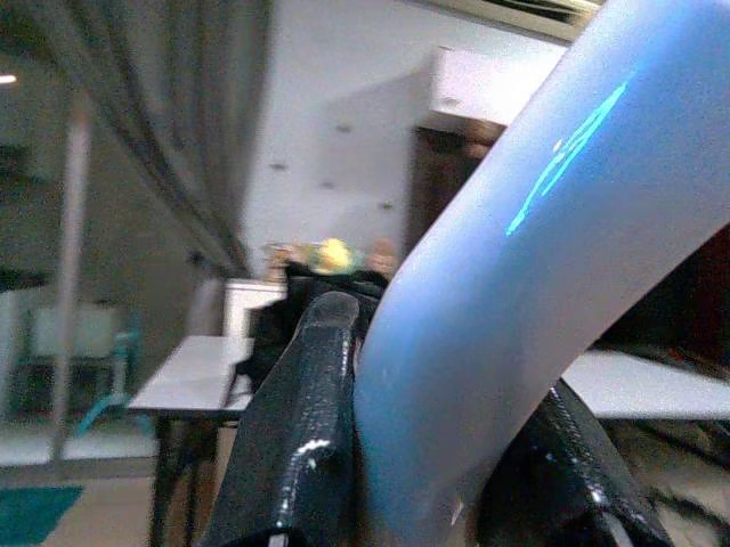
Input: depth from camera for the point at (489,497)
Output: 6.4 centimetres
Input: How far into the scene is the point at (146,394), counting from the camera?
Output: 84.6 centimetres
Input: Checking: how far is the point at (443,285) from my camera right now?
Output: 5.9 centimetres
